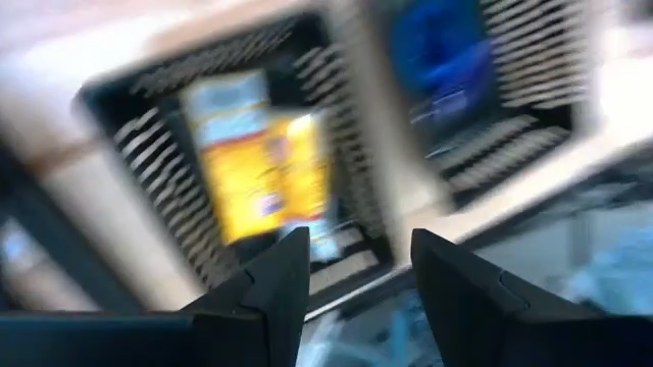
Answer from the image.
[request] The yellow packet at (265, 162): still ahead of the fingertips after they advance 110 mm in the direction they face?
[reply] no
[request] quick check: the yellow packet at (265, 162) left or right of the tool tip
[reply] left
